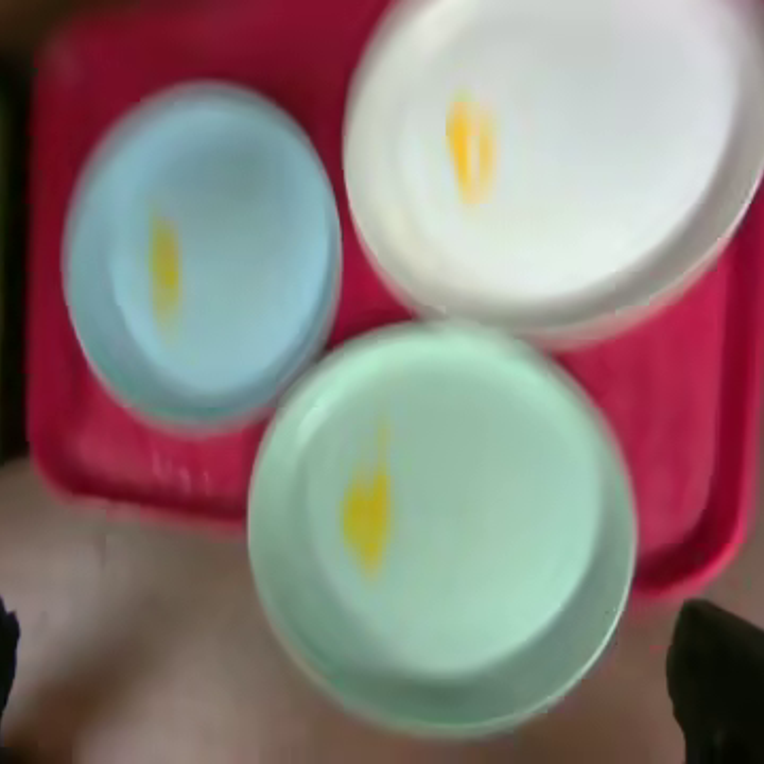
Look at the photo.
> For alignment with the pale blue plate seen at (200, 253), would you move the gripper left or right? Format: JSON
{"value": "left"}
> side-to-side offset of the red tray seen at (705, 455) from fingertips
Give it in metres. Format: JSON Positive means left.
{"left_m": -0.163}
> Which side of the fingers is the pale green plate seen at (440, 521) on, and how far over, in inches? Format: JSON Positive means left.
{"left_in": -1.9}
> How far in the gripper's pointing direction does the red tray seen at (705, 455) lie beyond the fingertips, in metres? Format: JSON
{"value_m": 0.194}
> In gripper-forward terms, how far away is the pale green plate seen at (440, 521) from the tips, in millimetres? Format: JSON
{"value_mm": 210}
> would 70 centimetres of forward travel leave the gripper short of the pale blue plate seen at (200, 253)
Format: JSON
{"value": false}
